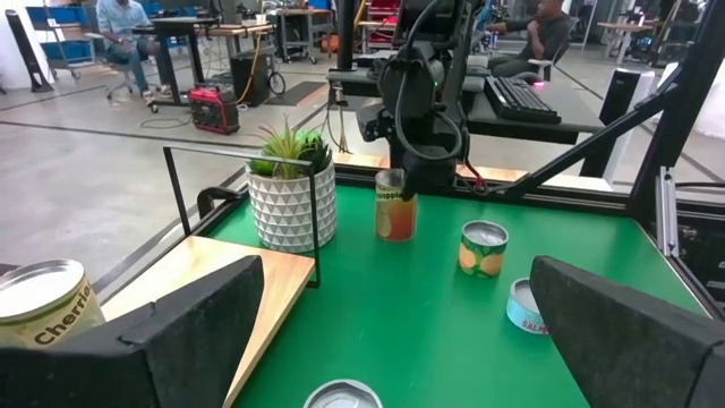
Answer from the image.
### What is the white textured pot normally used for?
It is normally used for holding plants.

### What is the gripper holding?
The gripper isn't holding anything.

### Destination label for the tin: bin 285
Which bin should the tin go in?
Bin 285.

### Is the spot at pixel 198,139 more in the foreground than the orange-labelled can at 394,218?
no

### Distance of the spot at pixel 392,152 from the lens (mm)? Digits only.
569

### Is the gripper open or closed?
It's open.

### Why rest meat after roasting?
Resting lets the meat hold on to more of its juices when it is cut.

